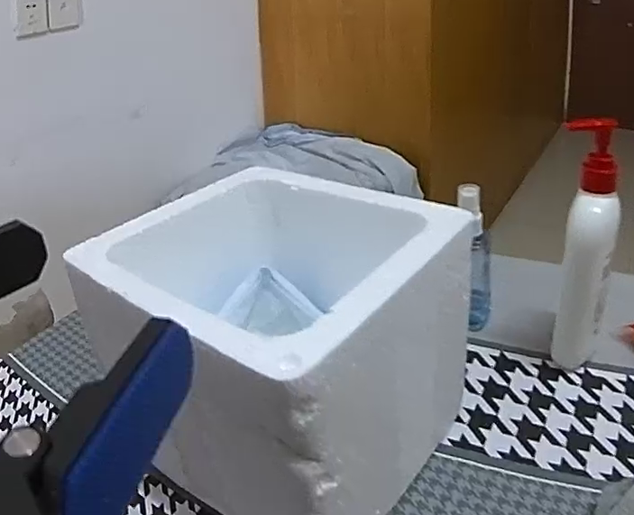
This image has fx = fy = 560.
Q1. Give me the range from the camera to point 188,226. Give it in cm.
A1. 35.1 cm or so.

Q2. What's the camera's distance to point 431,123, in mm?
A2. That's 1476 mm.

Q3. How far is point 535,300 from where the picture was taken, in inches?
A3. It's 19.6 in away.

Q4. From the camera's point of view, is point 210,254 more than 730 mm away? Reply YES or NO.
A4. NO

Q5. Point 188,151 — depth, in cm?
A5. The depth is 153.4 cm.

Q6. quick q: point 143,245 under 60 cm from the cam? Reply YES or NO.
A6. YES

